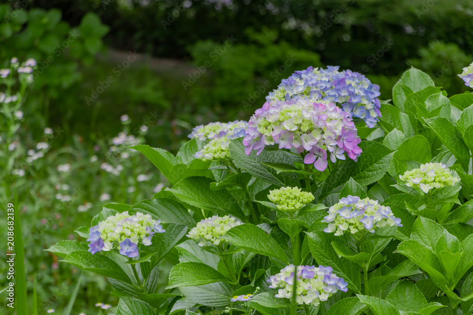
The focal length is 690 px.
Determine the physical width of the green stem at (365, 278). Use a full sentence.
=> The width across the green stem at (365, 278) works out to 0.5 cm.
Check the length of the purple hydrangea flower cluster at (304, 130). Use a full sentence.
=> The estimate for the length of the purple hydrangea flower cluster at (304, 130) is 13.8 cm.
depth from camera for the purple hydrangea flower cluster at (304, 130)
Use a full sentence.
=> In camera coordinates, the purple hydrangea flower cluster at (304, 130) has a depth of 82.7 cm.
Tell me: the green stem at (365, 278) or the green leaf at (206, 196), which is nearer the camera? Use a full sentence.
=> Of the green leaf at (206, 196) and the green stem at (365, 278), the one nearer the lens is the green stem.
